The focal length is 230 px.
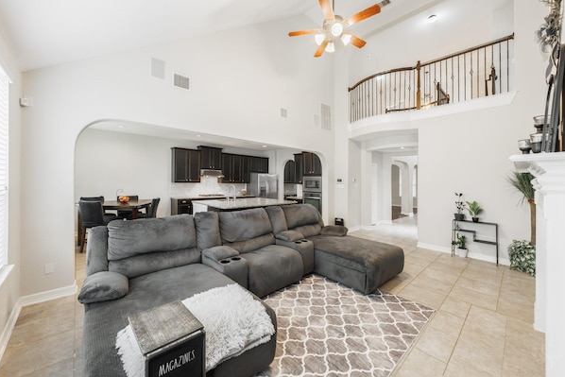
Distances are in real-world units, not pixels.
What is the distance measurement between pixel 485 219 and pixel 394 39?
5.42m

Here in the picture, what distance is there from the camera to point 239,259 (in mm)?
2597

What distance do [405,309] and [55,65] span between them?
4.93 metres

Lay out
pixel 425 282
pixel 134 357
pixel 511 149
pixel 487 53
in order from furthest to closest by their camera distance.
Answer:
pixel 487 53 → pixel 511 149 → pixel 425 282 → pixel 134 357

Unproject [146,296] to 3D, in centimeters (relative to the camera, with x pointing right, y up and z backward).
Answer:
(-112, -89, -189)

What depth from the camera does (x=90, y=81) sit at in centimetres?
287

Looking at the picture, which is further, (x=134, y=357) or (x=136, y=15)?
(x=136, y=15)

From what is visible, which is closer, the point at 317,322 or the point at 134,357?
the point at 134,357

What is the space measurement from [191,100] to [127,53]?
99cm

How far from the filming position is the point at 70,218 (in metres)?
2.81

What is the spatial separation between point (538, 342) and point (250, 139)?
4.60 m

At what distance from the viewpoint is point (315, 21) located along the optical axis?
20.2ft

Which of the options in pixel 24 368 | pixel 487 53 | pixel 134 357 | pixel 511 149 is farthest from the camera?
pixel 487 53

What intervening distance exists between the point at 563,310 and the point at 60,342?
3.67 meters

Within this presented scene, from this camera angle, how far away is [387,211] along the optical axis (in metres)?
7.60

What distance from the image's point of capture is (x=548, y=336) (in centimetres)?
132

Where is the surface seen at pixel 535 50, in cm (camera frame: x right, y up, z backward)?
(393, 215, -349)

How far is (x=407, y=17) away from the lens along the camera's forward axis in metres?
5.45

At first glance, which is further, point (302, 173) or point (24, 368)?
point (302, 173)

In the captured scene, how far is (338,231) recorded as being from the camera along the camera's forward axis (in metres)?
3.95

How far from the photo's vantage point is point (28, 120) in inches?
100

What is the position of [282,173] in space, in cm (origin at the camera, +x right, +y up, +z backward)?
(-2, 56, -825)

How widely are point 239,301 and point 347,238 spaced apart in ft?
7.96
